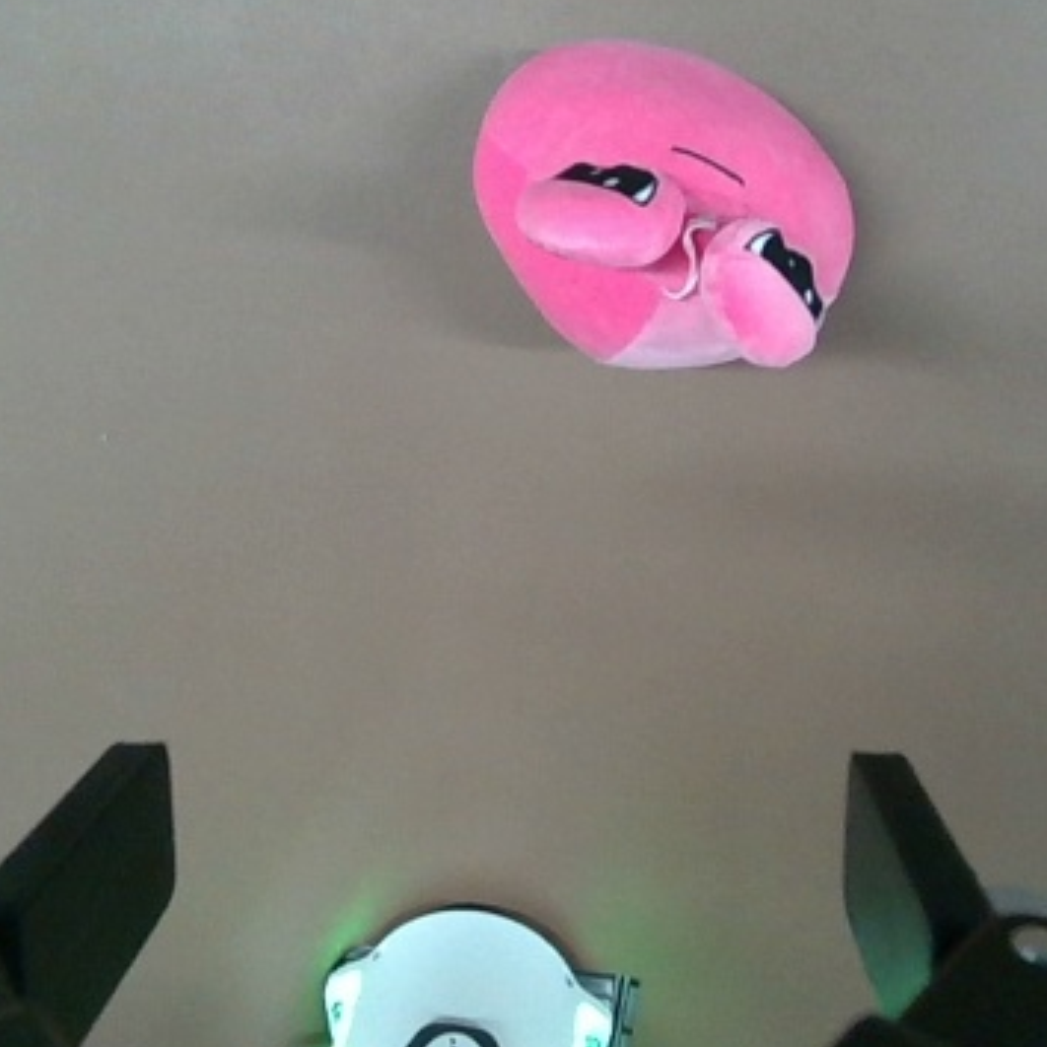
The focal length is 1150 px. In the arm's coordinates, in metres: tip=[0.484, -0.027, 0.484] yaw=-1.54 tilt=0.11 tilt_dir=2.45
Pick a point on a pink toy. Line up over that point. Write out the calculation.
Pink toy: pixel (663, 208)
Where the gripper would land: (625, 358)
Error right in the picture ≈ 0.022 m
Error up in the picture ≈ 0.083 m
Picture right, in the arm's axes = (cos(yaw), sin(yaw)) = (cos(-1.54), sin(-1.54)) = (0.031, -1.000)
Picture up, in the arm's axes = (-sin(yaw), cos(yaw)) = (1.000, 0.031)
Move = error right · picture right + error up · picture up = 0.022 · (0.031, -1.000) + 0.083 · (1.000, 0.031) = (0.084, -0.019) m
New position = tip + move = (0.484, -0.027) + (0.084, -0.019) = (0.568, -0.046) m
Distance to move = √(0.084² + (-0.019)²) = 0.086 m
Already lined up (within 0.02 m)? 0.086 ≥ 0.02, so no
